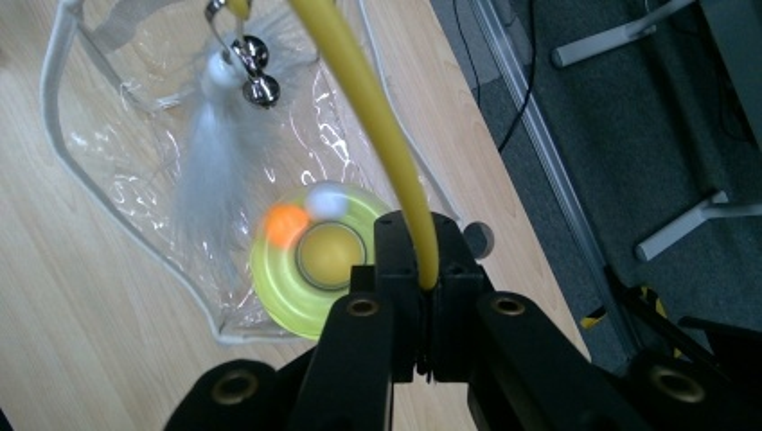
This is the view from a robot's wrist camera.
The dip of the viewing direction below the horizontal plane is 72°.
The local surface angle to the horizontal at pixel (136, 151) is 0°.
